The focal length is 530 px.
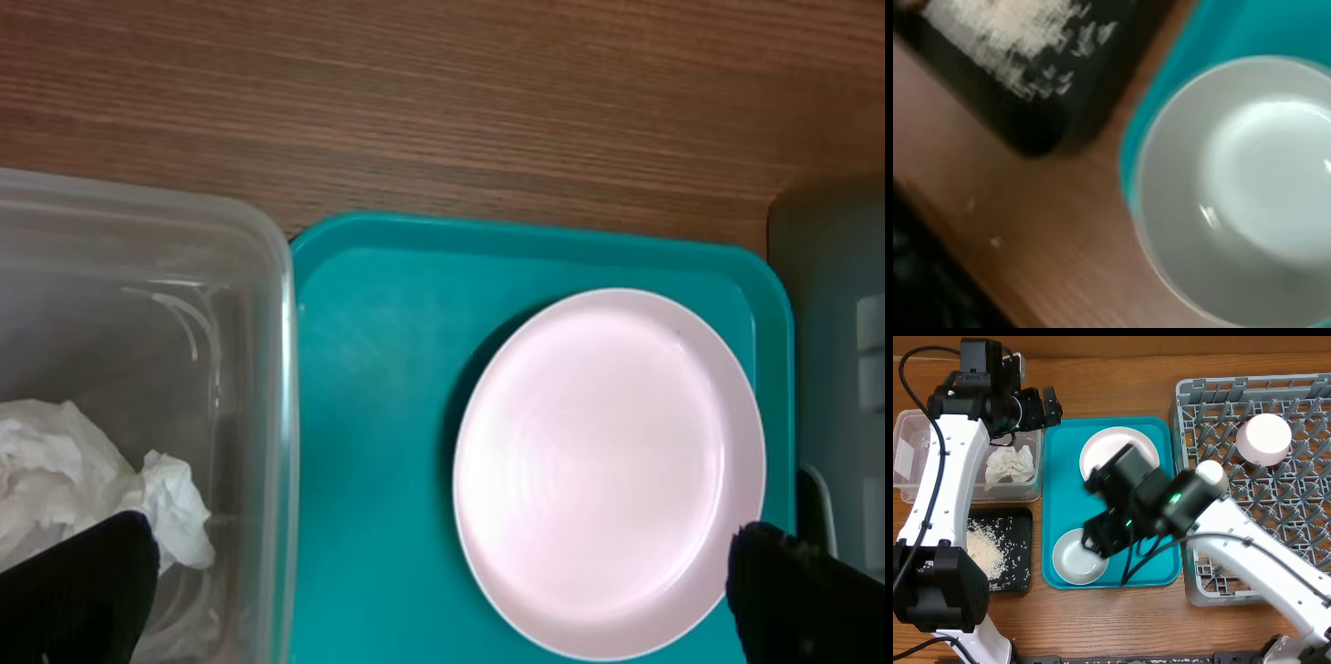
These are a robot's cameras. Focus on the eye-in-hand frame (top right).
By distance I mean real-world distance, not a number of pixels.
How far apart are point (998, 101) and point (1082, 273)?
0.13 meters

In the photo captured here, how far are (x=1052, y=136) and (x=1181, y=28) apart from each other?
0.341 ft

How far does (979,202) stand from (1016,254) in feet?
0.16

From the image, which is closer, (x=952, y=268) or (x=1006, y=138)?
(x=1006, y=138)

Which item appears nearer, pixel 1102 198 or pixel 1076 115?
pixel 1076 115

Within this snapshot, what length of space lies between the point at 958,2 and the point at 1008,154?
0.367 feet

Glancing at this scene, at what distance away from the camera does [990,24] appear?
14.56 inches

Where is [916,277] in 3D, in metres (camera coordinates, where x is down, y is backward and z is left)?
(0.081, -0.378, 0.138)

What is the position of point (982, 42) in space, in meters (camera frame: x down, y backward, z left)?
(-0.082, -0.375, 0.087)

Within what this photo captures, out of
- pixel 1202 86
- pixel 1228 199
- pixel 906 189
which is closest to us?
pixel 1202 86

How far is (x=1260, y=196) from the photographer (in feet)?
0.87

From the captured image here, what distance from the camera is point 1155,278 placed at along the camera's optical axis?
30.5 centimetres

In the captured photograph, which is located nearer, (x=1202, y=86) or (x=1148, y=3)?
(x=1202, y=86)

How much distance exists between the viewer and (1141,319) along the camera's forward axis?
0.31 meters

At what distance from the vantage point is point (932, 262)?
390 millimetres

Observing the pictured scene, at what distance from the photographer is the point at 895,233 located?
39.9cm

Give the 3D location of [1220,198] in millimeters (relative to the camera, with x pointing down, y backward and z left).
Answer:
(18, -275, -58)

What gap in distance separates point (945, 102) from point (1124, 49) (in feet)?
0.57

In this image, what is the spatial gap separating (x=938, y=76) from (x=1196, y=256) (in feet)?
0.74

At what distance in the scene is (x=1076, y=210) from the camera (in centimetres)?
33.7

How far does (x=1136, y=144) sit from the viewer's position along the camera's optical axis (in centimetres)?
29.3

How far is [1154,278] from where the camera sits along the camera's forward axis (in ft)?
1.00

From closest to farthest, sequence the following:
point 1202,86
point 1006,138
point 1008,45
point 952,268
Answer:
1. point 1202,86
2. point 1006,138
3. point 1008,45
4. point 952,268
